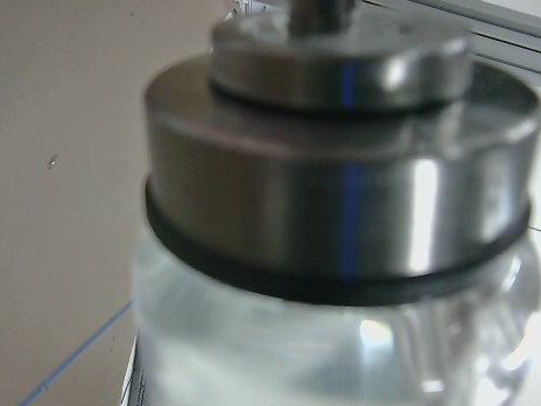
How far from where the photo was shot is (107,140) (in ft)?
1.415

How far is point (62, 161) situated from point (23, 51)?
100 mm

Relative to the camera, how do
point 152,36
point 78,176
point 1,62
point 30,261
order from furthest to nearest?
point 152,36 → point 78,176 → point 30,261 → point 1,62

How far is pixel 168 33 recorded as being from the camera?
0.473 meters

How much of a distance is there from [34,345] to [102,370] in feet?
0.696

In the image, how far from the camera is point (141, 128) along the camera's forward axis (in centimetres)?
49.1

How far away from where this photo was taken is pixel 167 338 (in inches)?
11.42

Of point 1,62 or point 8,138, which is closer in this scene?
point 1,62

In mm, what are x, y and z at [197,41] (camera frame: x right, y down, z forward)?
(-77, -170, 558)

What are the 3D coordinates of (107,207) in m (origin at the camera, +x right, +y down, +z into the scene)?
(-0.145, 0.004, 0.478)

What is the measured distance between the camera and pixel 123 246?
1.811ft

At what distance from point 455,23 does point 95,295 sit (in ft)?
1.443

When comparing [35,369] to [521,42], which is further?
[521,42]

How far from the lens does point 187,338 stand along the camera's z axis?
28.2cm

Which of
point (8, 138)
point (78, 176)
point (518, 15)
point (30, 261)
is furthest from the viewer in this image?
point (518, 15)

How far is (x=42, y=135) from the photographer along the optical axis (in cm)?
33.6

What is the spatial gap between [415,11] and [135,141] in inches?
11.91

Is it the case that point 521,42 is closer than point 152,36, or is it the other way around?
point 152,36

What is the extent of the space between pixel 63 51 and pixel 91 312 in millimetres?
289

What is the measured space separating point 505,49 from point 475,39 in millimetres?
30

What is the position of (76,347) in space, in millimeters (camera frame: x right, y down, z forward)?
(-186, 138, 521)

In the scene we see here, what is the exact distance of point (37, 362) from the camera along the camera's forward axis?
0.447m

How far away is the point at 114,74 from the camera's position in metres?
0.402
